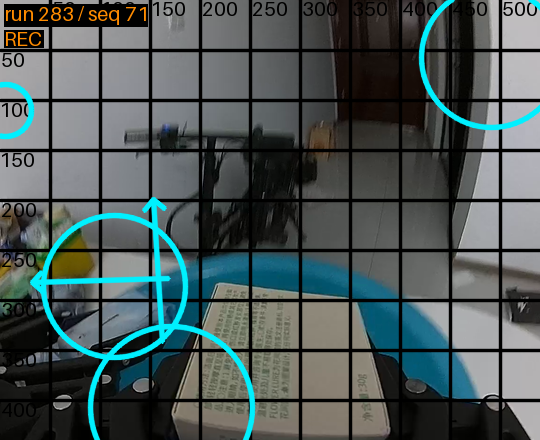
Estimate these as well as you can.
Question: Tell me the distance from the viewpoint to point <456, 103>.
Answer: 1.76 meters

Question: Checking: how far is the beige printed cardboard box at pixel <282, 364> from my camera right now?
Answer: 0.08 meters

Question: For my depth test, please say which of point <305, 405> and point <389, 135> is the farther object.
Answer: Point <389, 135>

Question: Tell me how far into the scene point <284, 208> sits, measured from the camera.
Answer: 1.54 meters

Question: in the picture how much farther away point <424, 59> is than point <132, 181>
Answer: 1.88 meters

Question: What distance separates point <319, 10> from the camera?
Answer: 2.66 meters

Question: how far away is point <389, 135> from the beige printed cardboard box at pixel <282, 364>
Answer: 3.65 meters

